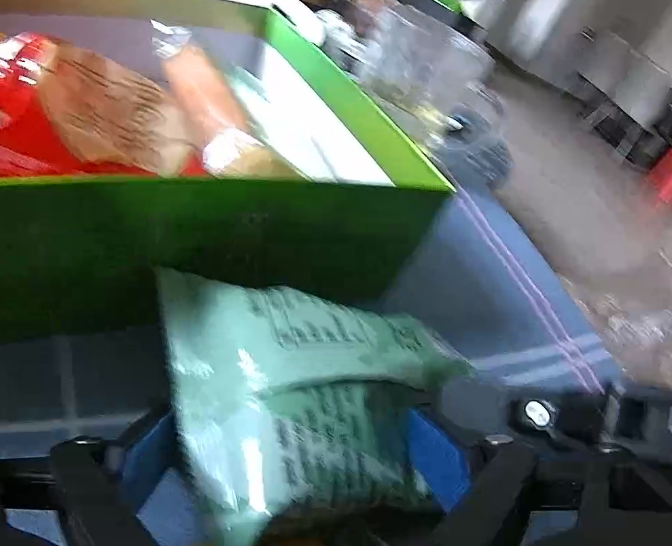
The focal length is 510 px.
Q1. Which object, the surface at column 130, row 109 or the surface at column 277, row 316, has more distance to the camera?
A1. surface at column 130, row 109

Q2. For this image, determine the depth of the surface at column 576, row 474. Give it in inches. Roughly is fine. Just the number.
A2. 4

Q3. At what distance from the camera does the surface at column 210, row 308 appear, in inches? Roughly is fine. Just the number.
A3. 6

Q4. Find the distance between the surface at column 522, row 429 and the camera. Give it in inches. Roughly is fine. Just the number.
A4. 5

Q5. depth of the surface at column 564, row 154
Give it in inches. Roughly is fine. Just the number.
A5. 117

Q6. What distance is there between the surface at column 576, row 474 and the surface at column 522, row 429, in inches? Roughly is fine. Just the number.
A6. 2

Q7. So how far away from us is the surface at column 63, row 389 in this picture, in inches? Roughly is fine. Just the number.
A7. 6

